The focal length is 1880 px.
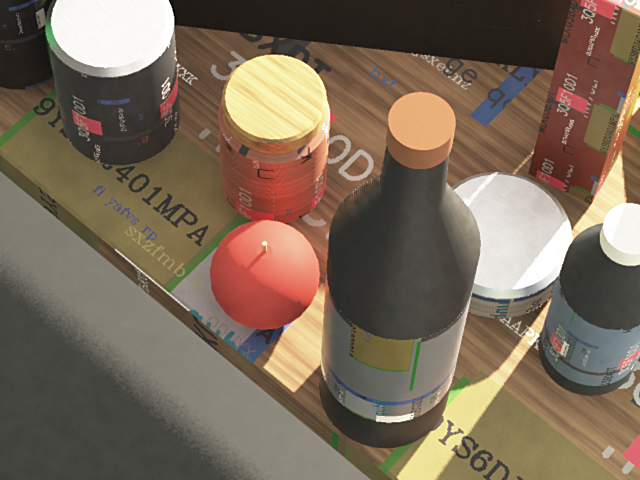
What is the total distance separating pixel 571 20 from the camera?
101.9cm

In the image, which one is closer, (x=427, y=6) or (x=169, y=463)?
(x=427, y=6)

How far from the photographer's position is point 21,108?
118.4 centimetres

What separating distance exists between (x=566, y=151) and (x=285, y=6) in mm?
201

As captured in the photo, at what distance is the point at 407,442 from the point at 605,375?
120mm

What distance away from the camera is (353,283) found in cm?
92.2

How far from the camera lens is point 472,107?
119.3cm

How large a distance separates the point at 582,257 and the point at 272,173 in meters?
0.192

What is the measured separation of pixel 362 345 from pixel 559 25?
29.7 centimetres

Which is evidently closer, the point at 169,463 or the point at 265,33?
the point at 265,33

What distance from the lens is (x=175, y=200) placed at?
3.795 ft

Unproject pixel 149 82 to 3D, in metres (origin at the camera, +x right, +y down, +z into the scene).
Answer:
(-0.099, -0.091, 1.092)

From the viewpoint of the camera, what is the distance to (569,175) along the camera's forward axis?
1148 millimetres

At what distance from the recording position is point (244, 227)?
3.581ft

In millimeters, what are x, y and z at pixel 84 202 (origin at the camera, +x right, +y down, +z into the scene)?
(-144, -23, 1154)

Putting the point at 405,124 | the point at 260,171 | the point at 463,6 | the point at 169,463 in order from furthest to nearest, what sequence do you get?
the point at 169,463, the point at 463,6, the point at 260,171, the point at 405,124

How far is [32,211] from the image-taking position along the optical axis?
2.058 meters
